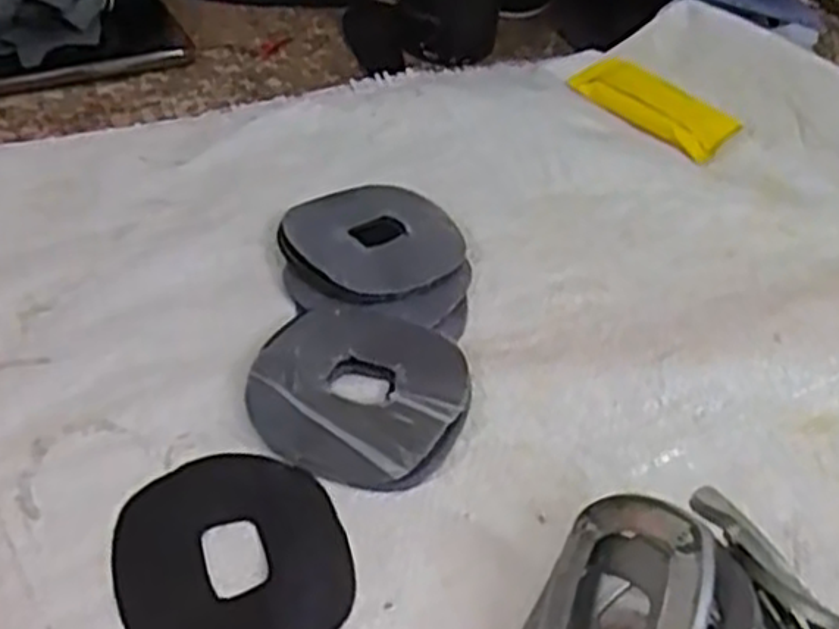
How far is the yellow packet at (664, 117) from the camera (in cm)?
58.3
